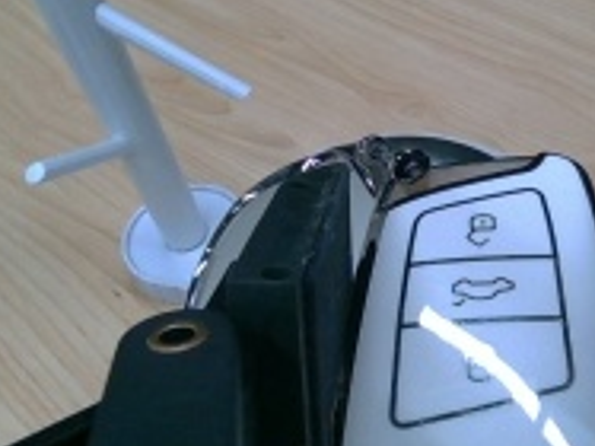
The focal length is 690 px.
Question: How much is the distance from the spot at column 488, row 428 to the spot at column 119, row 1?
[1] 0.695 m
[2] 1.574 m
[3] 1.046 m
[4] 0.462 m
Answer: [4]

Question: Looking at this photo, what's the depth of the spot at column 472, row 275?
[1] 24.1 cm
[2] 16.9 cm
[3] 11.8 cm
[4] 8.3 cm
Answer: [4]

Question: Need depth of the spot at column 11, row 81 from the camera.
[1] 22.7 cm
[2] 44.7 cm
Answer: [2]

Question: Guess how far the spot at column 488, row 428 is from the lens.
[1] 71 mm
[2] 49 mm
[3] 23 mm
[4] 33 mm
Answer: [1]

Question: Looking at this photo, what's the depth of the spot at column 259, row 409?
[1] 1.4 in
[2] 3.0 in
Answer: [2]

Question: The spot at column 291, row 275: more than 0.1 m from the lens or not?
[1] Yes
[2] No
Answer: [2]

